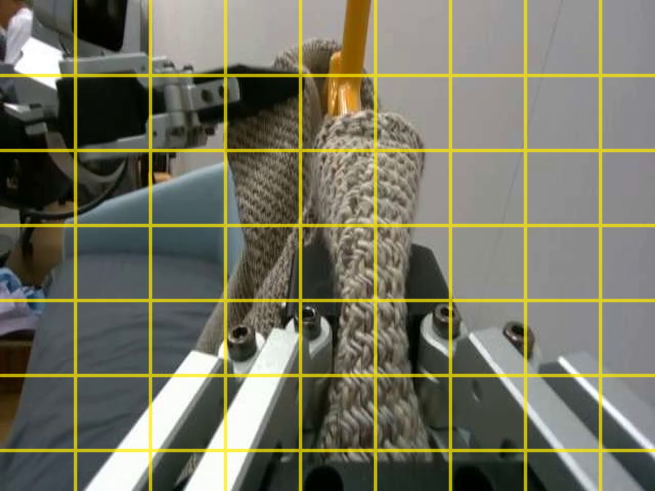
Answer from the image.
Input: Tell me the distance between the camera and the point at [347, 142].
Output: It's 12.5cm away.
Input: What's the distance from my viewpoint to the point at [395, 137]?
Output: That's 12.4cm.
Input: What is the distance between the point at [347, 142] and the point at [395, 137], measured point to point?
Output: Approximately 1.8cm.
